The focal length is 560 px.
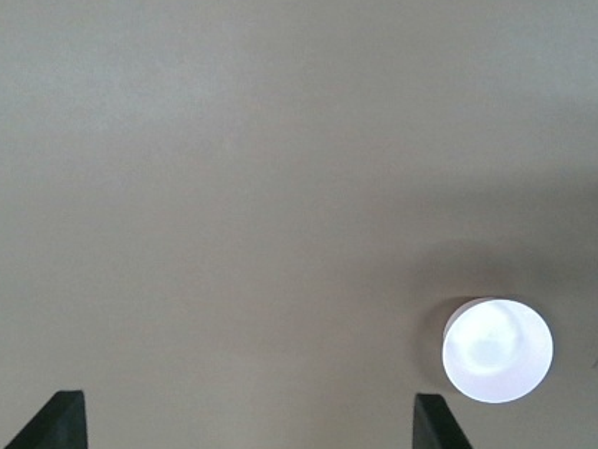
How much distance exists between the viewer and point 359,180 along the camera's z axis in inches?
24.39

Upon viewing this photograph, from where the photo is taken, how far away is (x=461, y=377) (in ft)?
2.091

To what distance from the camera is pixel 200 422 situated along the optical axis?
2.216 ft

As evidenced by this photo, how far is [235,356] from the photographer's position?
66.0 cm

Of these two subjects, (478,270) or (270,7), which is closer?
(270,7)

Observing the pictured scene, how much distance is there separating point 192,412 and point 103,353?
12.9cm

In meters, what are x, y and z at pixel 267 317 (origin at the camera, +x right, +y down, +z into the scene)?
(-0.037, 0.109, 0.651)

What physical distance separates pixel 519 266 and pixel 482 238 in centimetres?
5.4

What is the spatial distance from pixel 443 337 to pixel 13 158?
1.755 ft

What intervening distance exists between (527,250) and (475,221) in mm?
68

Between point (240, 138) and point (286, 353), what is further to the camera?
point (286, 353)

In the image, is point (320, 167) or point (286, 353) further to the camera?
point (286, 353)

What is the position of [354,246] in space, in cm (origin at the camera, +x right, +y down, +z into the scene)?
(6.3, 2.4, 63.3)

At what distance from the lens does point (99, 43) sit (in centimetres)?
59.6

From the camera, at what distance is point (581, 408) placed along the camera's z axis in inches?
26.18

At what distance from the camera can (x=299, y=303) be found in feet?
2.122

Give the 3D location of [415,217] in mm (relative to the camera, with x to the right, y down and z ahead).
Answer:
(130, -8, 626)

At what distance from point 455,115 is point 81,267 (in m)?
0.458

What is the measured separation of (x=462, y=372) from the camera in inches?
25.20

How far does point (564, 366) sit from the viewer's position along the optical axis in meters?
0.656

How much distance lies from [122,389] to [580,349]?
543mm
